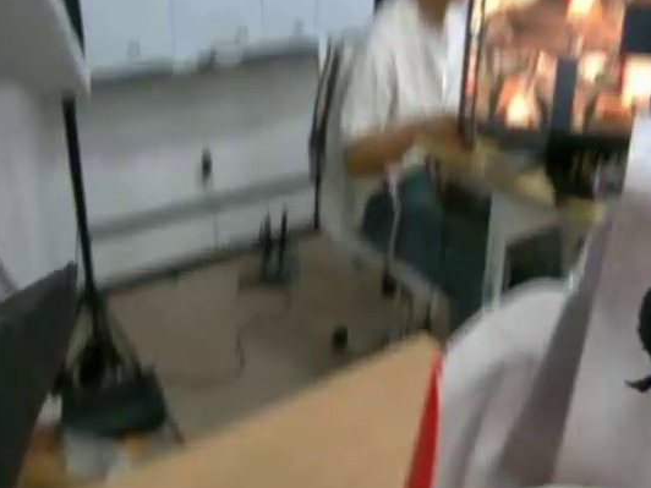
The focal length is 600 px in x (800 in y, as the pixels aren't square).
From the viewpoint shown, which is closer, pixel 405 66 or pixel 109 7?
pixel 405 66

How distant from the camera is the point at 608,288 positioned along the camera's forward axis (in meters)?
0.362

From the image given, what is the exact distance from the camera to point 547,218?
4.316 feet

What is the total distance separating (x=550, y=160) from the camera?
150.8cm

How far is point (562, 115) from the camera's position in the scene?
1356 millimetres

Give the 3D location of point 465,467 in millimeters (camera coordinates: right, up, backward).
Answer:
(71, -85, -299)

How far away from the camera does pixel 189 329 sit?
8.855 ft

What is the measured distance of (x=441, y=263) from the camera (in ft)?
6.206

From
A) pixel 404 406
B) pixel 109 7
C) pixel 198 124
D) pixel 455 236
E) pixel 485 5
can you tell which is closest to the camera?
pixel 404 406

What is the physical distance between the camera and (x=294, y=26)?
3.029 m

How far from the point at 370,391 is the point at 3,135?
7.489ft

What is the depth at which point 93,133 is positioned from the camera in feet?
8.803

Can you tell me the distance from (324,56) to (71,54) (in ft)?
3.230

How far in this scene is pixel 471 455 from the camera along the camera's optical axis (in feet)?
0.972

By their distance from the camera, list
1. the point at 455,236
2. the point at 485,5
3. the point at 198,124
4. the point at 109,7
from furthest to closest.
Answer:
the point at 198,124 → the point at 109,7 → the point at 455,236 → the point at 485,5

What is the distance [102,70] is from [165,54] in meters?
0.287

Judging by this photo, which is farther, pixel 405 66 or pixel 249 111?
pixel 249 111

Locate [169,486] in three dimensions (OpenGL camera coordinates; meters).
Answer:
(-0.168, -0.195, -0.625)

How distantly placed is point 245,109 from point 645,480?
2.899 m

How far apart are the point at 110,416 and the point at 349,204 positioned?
98.1 cm

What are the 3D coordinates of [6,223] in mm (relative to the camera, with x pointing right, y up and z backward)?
(-1401, 69, -2566)

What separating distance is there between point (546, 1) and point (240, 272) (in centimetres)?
212.9

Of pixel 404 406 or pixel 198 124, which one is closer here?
pixel 404 406
